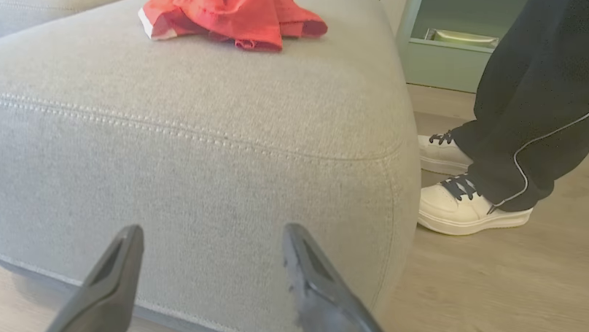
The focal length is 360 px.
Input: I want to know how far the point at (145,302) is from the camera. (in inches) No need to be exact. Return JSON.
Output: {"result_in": 15}
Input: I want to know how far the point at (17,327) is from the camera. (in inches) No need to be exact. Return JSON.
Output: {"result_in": 17}
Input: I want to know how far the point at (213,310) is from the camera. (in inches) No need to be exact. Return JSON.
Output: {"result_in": 14}
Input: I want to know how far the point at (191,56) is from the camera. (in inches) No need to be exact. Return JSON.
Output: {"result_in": 14}
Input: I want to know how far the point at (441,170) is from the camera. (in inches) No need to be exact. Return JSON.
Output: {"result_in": 39}
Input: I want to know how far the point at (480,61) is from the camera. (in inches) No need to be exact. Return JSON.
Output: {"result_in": 63}
